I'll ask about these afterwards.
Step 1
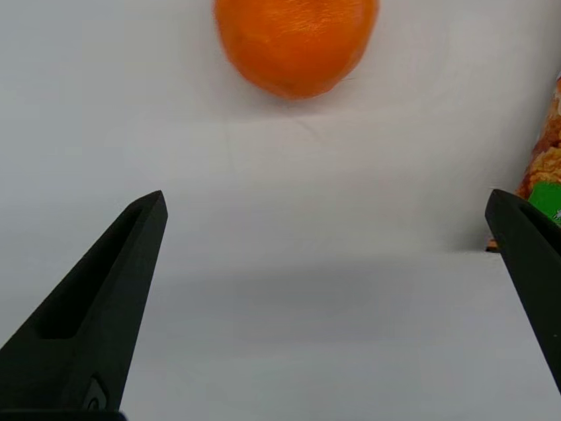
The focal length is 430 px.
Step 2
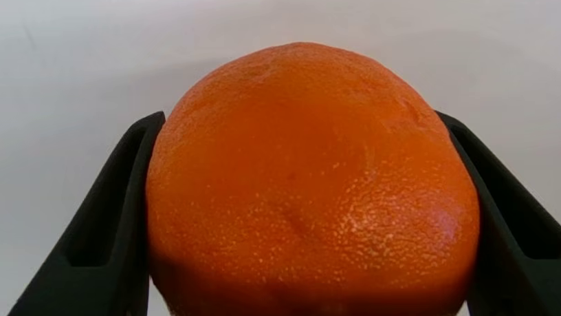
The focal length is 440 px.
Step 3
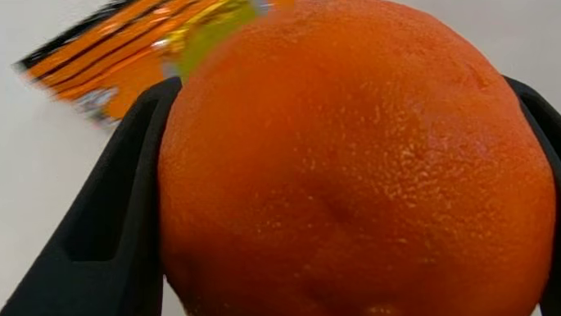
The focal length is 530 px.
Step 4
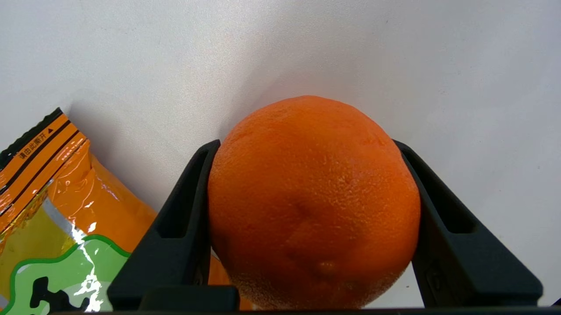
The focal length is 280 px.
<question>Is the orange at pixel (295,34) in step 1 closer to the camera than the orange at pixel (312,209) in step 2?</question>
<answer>no</answer>
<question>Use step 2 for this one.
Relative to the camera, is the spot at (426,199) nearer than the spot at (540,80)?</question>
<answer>yes</answer>
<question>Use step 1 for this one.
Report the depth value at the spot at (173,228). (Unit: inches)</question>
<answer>10.2 inches</answer>
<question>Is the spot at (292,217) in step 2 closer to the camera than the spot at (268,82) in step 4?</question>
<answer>yes</answer>
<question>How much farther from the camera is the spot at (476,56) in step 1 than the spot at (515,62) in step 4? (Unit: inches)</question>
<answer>4.0 inches</answer>
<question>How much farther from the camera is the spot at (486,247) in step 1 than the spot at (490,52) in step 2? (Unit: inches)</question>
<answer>3.2 inches</answer>
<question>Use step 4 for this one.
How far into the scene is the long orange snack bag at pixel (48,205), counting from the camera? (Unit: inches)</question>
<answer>4.3 inches</answer>
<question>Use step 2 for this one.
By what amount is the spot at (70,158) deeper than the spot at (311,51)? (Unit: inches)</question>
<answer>3.3 inches</answer>
